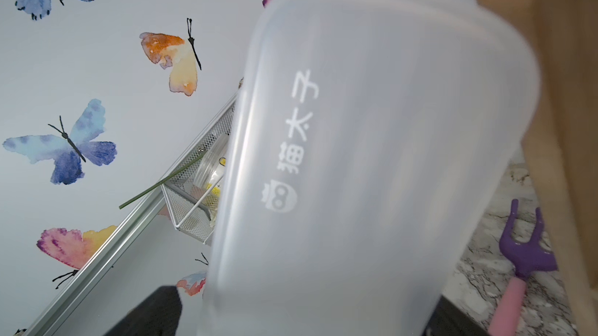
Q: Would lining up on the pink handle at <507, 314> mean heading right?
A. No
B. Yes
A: B
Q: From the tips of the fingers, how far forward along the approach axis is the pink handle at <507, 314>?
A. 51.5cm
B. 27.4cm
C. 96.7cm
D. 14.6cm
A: D
